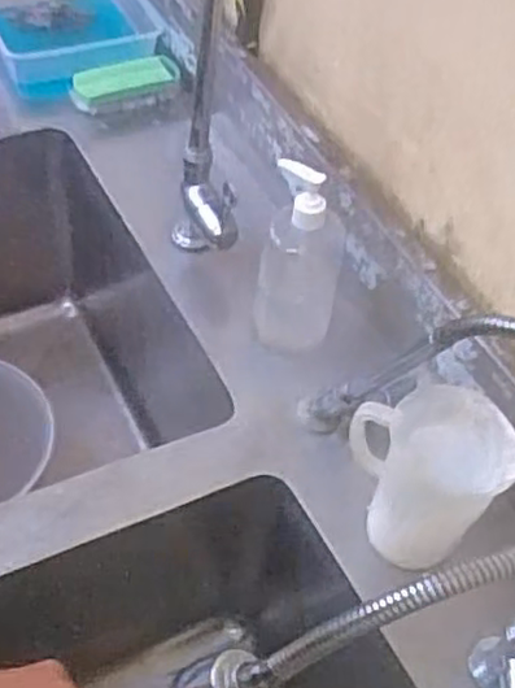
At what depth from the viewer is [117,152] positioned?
3.418ft

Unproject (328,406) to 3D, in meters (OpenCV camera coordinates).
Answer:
(0.061, 0.055, 0.747)

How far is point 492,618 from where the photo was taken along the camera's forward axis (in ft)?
2.101

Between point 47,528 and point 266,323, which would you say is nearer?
point 47,528

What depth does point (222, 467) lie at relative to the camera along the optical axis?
28.53 inches

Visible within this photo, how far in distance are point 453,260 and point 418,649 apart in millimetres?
321

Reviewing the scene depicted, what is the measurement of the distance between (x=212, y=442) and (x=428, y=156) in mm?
307

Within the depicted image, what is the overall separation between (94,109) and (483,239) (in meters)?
0.533

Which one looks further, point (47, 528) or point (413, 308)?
point (413, 308)

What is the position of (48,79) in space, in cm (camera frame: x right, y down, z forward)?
(-25.3, -31.7, 104.5)

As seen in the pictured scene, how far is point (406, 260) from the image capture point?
0.756 metres

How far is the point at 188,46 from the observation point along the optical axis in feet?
3.461

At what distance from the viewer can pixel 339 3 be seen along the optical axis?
84.1cm

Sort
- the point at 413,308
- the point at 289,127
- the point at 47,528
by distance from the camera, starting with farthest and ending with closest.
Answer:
the point at 289,127 → the point at 413,308 → the point at 47,528

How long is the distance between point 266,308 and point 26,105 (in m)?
0.453

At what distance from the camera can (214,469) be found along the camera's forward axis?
2.371 feet

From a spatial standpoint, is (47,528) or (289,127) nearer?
(47,528)

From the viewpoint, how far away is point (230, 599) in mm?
810

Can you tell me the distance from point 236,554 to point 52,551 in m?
0.190

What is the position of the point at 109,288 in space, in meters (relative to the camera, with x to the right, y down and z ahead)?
(-0.216, -0.079, 1.242)

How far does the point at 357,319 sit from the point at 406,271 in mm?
63

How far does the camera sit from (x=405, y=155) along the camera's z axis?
772mm

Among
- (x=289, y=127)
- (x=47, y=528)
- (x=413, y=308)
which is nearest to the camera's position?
(x=47, y=528)
